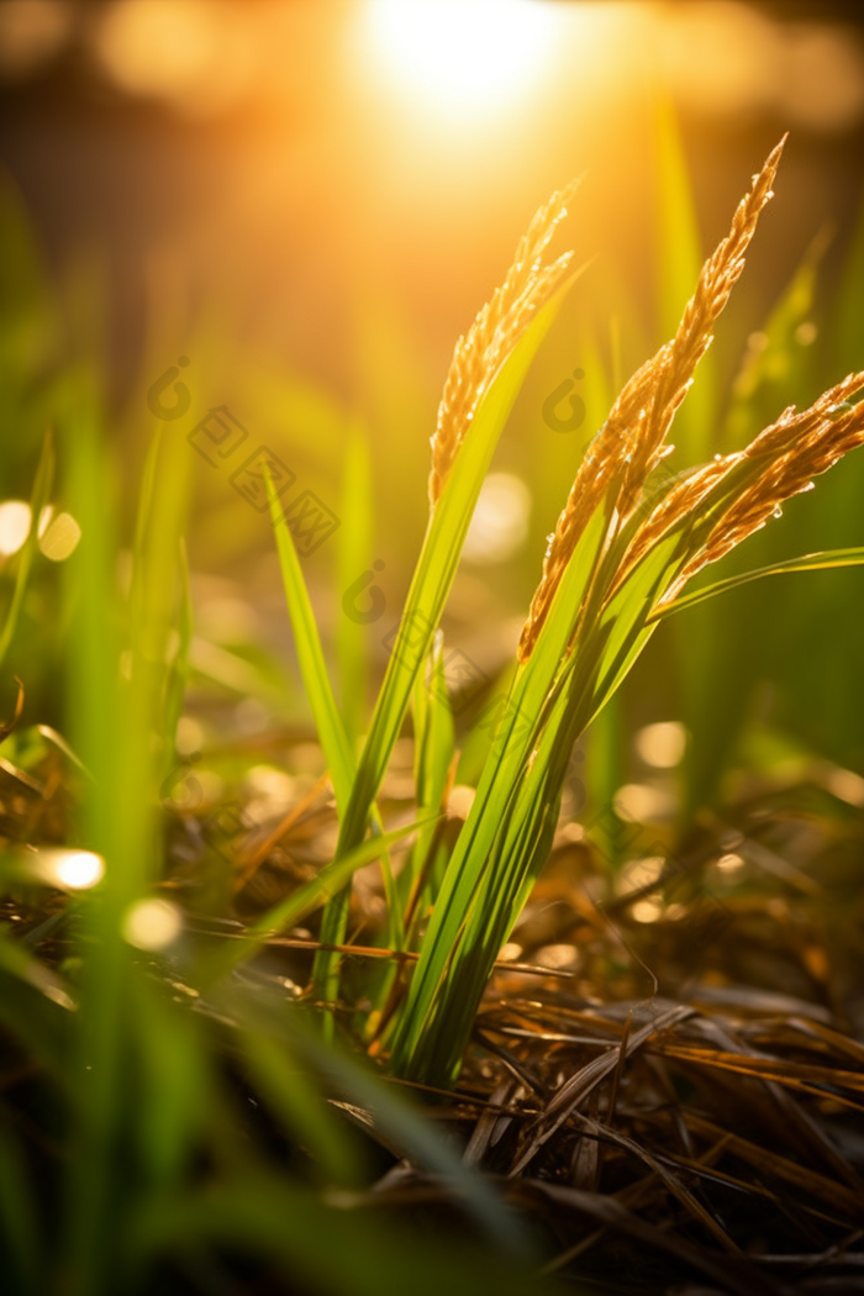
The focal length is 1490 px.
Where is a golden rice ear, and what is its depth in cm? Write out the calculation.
Pixel: (649, 404)
Edges: (517, 652), (785, 138)
Apparent size = sqrt((785 - 517)^2 + (652 - 138)^2) = 580 px
Physical size ≈ 18.1 cm
Depth = focal length * physical size / apparent size = 1490 * 18.1 / 580 = 46.5 cm
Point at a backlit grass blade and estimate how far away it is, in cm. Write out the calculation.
Pixel: (428, 606)
Edges: (320, 995), (574, 275)
Apparent size = sqrt((574 - 320)^2 + (995 - 275)^2) = 763 px
Physical size ≈ 27.3 cm
Depth = focal length * physical size / apparent size = 1490 * 27.3 / 763 = 53.3 cm
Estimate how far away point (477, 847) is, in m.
0.522
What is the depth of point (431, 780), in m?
0.588
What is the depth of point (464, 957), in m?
0.525
